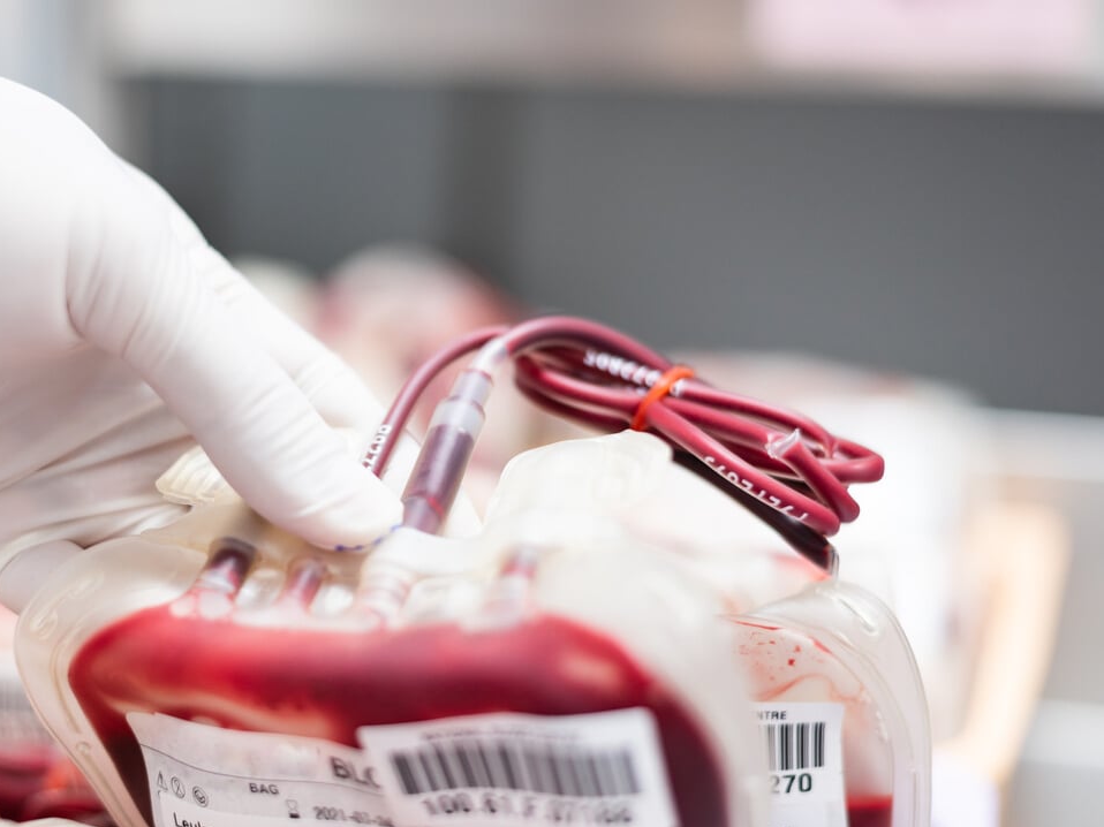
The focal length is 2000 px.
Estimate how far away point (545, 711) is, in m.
0.30
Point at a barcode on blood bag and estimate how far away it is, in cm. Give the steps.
Location: (514, 769)
Edges: (391, 764), (637, 776)
Span in pixels = sqrt((637 - 391)**2 + (776 - 764)**2) = 246 px
Actual span ~ 3.8 cm
Depth = focal length * actual span / span in pixels = 2000 * 3.8 / 246 = 30.9 cm
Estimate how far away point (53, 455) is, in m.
0.36
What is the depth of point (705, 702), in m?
0.30
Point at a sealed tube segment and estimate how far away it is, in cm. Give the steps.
Location: (445, 453)
Edges: (415, 529), (478, 370)
Span in pixels = sqrt((478 - 415)**2 + (529 - 370)**2) = 171 px
Actual span ~ 3.0 cm
Depth = focal length * actual span / span in pixels = 2000 * 3.0 / 171 = 35.1 cm
